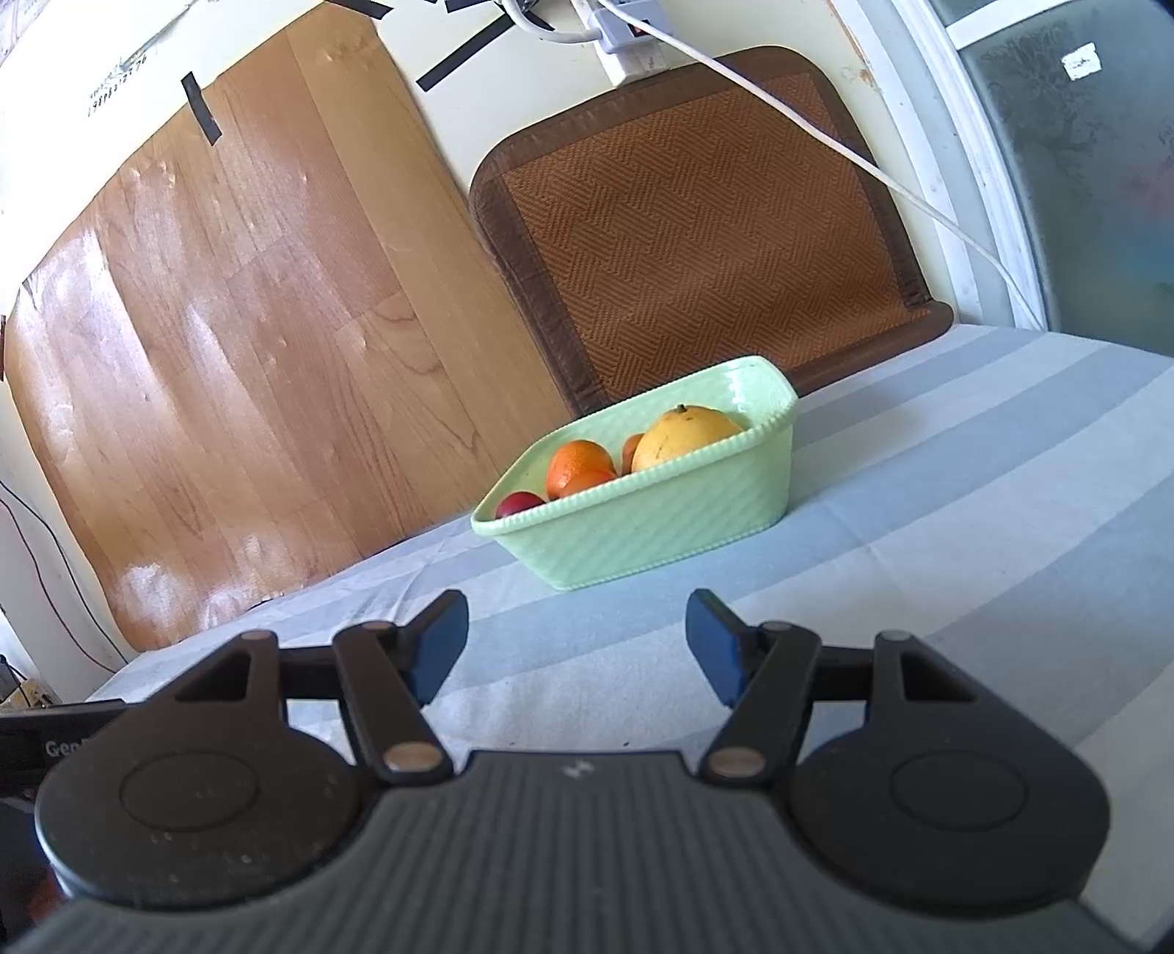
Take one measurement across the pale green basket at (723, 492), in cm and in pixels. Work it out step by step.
True span ≈ 14.4 cm
Edge pixels: (498, 540), (792, 426)
Span in the image = √((792 − 498)² + (540 − 426)²) = 315 px
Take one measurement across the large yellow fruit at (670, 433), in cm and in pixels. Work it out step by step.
True span ≈ 4.5 cm
Edge pixels: (636, 447), (724, 413)
Span in the image = √((724 − 636)² + (447 − 413)²) = 94 px
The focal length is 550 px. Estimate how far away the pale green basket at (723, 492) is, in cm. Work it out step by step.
Depth = focal length × true span / span in the image = 550 × 14.4 / 315 = 25.1 cm
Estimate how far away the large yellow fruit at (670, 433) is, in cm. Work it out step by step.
Depth = focal length × true span / span in the image = 550 × 4.5 / 94 = 26.3 cm
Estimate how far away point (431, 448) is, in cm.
52.7
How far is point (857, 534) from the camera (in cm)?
20.4
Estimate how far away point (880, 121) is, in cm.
41.2
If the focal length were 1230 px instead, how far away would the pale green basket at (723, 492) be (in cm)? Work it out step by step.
Depth = focal length × true span / span in the image = 1230 × 14.4 / 315 = 56.2 cm
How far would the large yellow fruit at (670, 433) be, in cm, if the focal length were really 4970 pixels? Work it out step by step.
Depth = focal length × true span / span in the image = 4970 × 4.5 / 94 = 237.9 cm
